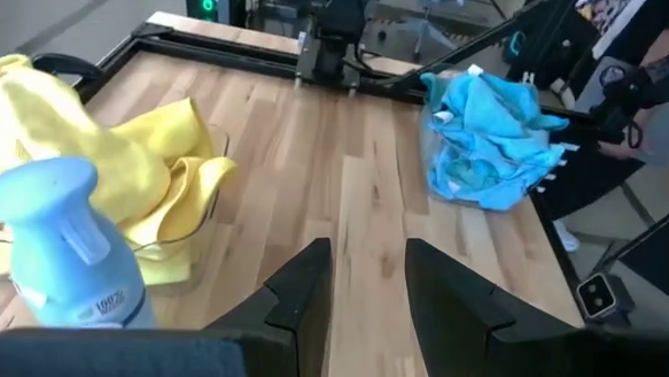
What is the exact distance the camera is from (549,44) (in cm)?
65.4

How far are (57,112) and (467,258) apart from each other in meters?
0.49

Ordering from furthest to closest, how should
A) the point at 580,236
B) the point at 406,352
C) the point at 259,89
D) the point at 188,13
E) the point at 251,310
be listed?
the point at 188,13 > the point at 580,236 > the point at 259,89 > the point at 406,352 > the point at 251,310

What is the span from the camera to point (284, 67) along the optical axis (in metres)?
0.74

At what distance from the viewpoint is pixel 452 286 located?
0.07 metres

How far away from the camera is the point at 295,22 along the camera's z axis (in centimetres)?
258.9

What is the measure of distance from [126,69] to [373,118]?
1.478ft

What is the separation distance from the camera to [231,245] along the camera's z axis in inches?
17.44

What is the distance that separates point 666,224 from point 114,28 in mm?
3418

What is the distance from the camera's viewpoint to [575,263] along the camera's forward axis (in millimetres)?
520

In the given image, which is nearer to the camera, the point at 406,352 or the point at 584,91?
the point at 406,352

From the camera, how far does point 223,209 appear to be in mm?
479

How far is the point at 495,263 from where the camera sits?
0.50 m

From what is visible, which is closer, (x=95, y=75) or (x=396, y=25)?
(x=95, y=75)

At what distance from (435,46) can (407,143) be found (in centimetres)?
253.9

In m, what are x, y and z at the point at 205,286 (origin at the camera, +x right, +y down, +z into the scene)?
(-0.138, 0.106, 0.400)

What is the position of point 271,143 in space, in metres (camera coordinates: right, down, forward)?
(-0.100, -0.072, 0.592)

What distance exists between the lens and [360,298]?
0.42m

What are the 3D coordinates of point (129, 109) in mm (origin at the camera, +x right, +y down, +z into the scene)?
(-322, -123, 584)

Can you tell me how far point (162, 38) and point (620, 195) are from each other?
257.0 centimetres

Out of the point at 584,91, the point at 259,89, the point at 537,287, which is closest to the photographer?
the point at 537,287
